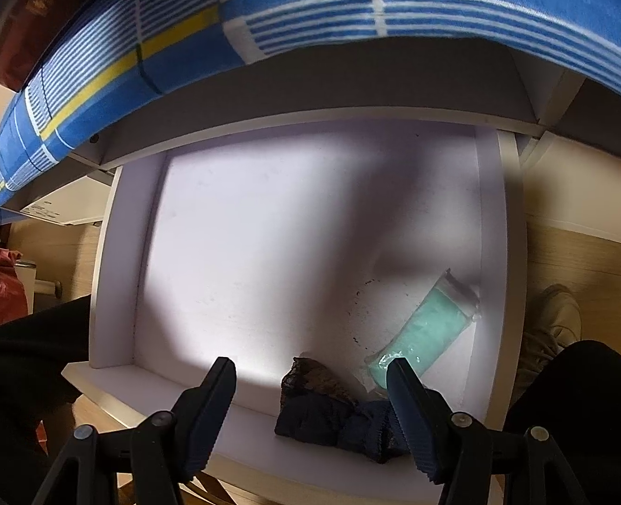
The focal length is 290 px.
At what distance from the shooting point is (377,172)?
0.275m

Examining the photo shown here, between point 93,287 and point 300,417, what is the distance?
0.293 meters

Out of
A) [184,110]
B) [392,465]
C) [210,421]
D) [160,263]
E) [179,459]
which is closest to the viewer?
[179,459]

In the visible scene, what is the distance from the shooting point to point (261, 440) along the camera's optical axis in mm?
202

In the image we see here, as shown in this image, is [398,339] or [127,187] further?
[127,187]

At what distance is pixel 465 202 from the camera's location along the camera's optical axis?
24.3 cm

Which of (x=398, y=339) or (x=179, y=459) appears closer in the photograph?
(x=179, y=459)

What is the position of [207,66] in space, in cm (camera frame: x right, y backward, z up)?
(-3.2, -7.3, 6.0)

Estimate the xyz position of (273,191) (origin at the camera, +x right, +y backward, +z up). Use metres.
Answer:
(-0.040, -0.307, 0.067)

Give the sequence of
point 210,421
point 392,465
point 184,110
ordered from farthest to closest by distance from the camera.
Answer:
point 184,110 → point 392,465 → point 210,421

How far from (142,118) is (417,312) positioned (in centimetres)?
36.1

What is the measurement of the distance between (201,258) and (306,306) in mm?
142

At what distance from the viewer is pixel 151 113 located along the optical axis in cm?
26.9

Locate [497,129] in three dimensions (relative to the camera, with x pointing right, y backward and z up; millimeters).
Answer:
(146, -176, 102)

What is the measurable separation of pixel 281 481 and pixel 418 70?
0.318 m

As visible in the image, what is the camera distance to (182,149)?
1.219 ft

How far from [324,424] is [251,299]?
0.146m

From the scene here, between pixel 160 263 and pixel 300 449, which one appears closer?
pixel 300 449

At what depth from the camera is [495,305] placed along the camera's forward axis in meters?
0.175

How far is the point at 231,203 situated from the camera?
1.056ft

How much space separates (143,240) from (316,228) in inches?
9.98

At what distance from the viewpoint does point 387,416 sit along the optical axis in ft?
0.611

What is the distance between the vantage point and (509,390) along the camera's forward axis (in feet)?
0.464
